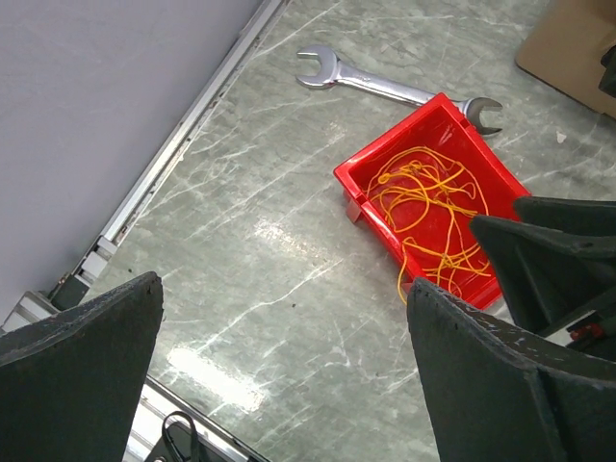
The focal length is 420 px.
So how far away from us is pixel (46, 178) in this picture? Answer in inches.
13.7
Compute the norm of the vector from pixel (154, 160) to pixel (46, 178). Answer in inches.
4.8
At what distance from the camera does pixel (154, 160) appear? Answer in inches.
17.8
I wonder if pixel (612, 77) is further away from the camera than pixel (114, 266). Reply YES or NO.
NO
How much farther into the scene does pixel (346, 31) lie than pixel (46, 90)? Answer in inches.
6.2
